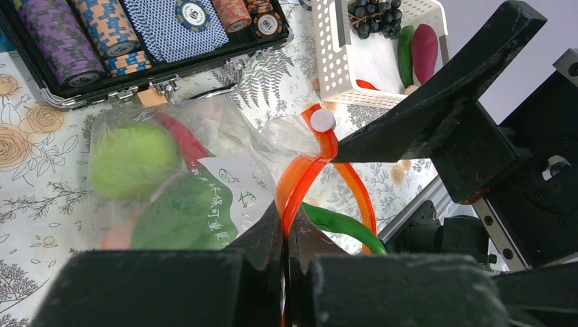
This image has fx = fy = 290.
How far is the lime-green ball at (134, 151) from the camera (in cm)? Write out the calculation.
Real span: about 6.5 cm
Edge pixels: (134, 123), (134, 196)
Span in the image = 196 - 123 = 73 px
Depth = focal length * real span / span in the image = 290 * 6.5 / 73 = 25.8 cm
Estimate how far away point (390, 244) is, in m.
0.524
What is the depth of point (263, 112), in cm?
41.3
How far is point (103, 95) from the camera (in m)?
0.274
